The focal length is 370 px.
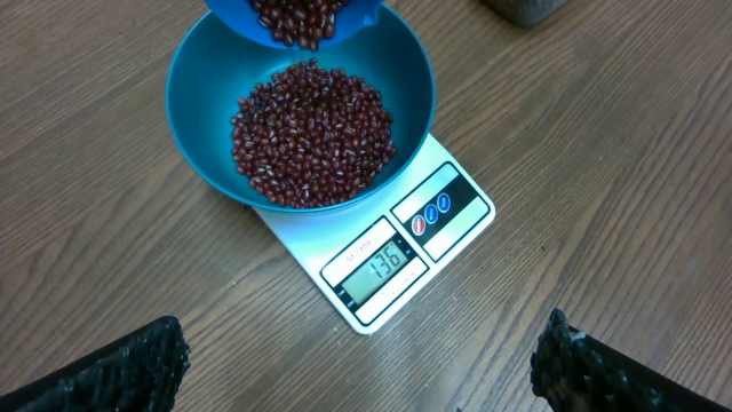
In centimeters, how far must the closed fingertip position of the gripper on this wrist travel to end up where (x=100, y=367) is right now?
5.6

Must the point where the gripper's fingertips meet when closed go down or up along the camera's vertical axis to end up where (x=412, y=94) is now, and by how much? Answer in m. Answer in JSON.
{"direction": "up", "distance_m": 0.115}

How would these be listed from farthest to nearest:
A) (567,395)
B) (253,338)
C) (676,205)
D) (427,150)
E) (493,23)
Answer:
(493,23)
(676,205)
(427,150)
(253,338)
(567,395)

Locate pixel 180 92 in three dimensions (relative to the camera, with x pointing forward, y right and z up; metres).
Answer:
(0.235, -0.120, 0.073)

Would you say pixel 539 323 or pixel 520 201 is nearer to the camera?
pixel 539 323

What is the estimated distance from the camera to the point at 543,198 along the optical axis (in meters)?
0.33

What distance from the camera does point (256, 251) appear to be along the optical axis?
300 mm

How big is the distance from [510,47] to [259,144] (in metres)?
0.27

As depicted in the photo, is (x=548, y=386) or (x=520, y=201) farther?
(x=520, y=201)

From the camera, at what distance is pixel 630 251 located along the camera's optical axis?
32.1 centimetres

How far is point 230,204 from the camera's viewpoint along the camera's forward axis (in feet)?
1.02

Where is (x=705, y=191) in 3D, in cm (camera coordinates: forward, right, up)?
(34.2, 31.4, 1.4)

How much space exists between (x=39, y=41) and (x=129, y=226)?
20.9 cm

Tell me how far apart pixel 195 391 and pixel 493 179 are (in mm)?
294

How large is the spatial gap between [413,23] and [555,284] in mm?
283

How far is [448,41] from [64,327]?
1.356 feet

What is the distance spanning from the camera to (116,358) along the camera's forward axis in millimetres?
71

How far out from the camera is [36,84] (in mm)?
332

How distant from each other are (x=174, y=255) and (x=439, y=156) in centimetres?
23.0

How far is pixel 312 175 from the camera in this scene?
266mm

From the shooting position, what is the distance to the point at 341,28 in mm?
193

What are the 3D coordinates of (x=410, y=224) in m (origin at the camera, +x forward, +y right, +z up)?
(0.295, 0.033, -0.014)

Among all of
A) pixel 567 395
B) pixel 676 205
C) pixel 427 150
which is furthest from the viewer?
pixel 676 205

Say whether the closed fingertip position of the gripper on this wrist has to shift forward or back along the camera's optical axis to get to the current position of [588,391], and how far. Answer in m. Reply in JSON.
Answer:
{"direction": "back", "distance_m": 0.017}

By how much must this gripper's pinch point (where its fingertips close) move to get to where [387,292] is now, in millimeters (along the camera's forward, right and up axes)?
(187, 15, -31)

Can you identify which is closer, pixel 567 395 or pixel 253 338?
pixel 567 395

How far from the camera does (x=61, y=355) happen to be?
27.0 centimetres
